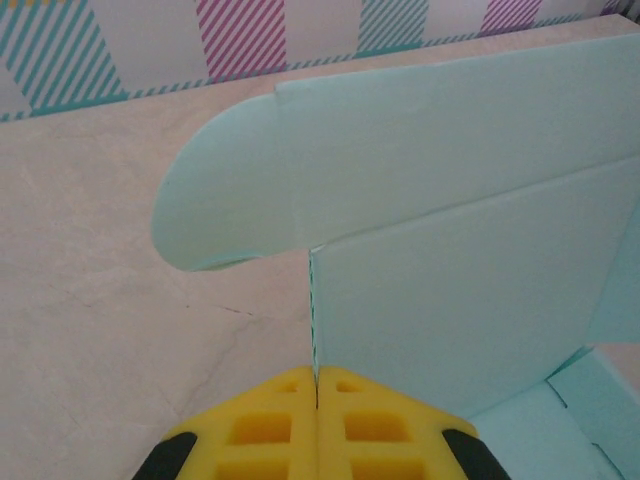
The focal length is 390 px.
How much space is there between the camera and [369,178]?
0.09 m

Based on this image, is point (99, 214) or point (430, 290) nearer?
point (430, 290)

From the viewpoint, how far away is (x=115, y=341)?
0.764ft

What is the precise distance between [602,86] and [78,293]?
28.5 centimetres

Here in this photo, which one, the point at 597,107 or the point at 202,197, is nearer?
the point at 202,197

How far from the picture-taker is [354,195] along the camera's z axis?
9.4 centimetres

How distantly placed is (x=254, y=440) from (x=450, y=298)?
8.6cm

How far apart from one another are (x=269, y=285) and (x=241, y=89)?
23.1 centimetres

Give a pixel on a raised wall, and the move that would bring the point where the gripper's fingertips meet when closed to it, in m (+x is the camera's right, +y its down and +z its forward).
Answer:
(451, 280), offset (0.044, -0.022, 0.036)

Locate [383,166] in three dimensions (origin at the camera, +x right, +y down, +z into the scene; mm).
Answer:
(17, -18, 94)

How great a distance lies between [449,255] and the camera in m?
0.12

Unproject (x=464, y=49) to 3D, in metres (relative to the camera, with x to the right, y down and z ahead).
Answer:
(0.177, -0.226, 0.458)

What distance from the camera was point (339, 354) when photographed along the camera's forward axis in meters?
0.12

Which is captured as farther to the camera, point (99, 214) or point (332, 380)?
point (99, 214)

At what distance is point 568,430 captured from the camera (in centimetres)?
20.7

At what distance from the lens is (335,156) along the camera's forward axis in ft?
0.29

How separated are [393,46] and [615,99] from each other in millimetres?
406

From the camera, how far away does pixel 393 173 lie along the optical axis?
9.6cm
